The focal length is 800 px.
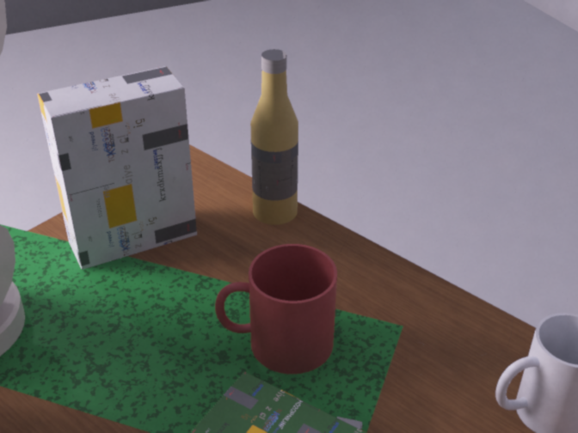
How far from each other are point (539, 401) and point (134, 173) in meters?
0.511

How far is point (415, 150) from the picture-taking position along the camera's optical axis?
2704mm

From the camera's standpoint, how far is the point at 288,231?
104.0 centimetres

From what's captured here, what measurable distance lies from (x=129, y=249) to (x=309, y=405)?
358 millimetres

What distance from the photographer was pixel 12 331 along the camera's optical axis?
87.0 centimetres

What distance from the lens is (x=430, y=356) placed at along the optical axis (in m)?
0.870

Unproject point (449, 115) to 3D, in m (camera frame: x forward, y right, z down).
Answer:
(2.891, 0.586, -0.369)

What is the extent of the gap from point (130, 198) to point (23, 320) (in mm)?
184

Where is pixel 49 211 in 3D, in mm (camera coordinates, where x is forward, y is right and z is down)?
(2423, -723, -14)

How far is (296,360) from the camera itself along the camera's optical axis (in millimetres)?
835

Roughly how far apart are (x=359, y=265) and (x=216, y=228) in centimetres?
19.8

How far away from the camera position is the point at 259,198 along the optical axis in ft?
3.391

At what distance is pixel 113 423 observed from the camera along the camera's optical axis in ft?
2.620

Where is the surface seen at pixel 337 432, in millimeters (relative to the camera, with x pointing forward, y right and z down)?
(721, 44, 196)

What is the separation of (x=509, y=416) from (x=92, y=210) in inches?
20.39

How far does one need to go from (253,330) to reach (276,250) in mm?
88

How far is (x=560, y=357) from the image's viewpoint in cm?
80.9

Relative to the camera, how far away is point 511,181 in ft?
8.410
